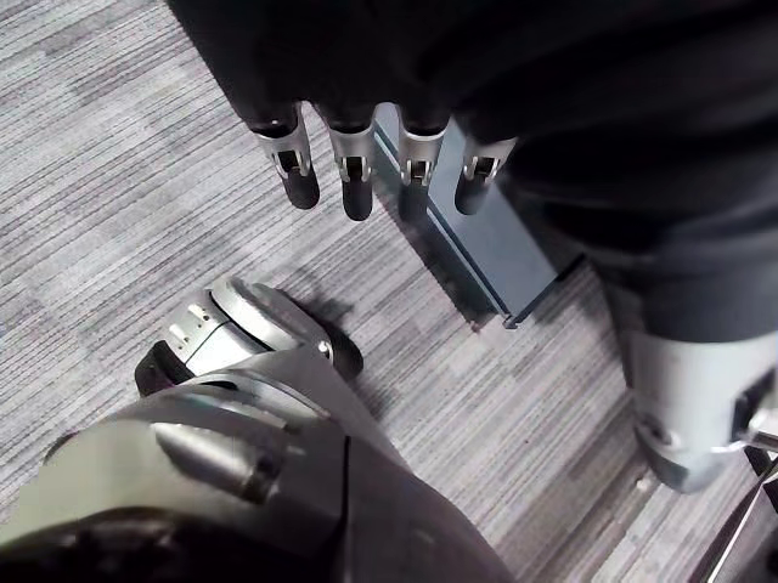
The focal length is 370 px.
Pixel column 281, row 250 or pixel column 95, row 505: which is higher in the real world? Pixel column 95, row 505.
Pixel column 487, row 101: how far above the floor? Roughly 0.513 meters.
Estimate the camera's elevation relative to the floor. Roughly 0.572 meters.
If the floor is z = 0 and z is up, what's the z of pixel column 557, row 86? Roughly 0.523 meters.
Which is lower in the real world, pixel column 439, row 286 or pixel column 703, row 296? Pixel column 439, row 286.
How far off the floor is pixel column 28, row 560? Roughly 0.480 meters.
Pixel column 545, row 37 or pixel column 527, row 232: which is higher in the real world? Pixel column 545, row 37.
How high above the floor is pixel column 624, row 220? Roughly 0.515 meters.
